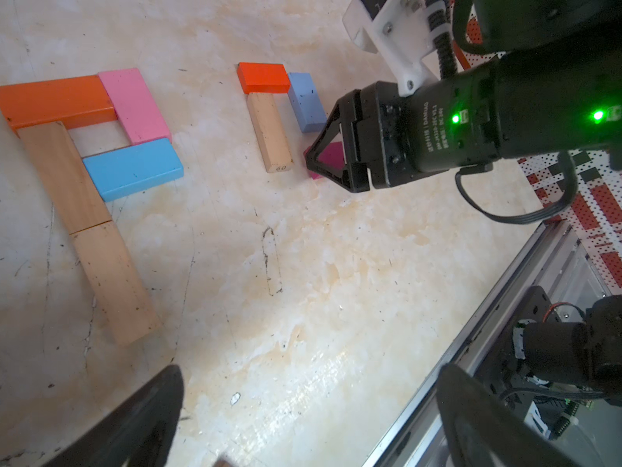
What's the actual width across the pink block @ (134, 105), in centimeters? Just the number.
3.0
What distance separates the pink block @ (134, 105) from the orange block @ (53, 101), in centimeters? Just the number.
4.8
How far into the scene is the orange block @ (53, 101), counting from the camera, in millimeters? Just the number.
182
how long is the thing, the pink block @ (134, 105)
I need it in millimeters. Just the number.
60
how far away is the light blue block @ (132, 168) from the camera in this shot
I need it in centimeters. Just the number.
19.2
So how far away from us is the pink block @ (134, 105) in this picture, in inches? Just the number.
8.1
